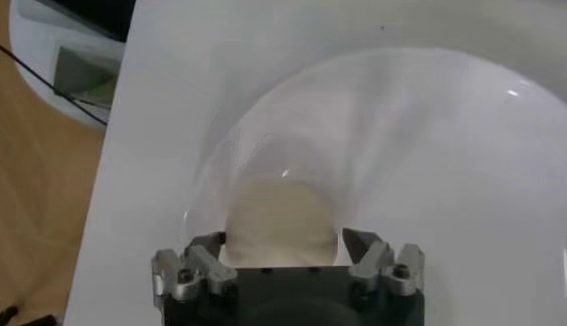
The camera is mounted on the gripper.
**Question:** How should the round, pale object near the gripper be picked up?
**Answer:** Close the jaws gently around its sides so it isn't squashed.

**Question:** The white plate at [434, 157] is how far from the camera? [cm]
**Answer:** 24.9 cm

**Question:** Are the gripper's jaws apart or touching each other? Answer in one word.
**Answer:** Apart

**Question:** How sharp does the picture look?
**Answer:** It looks rather soft and slightly blurry, with little fine detail.

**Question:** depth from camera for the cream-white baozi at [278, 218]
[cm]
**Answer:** 22.6 cm

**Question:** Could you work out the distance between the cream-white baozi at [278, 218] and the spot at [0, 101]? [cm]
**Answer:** 137.2 cm

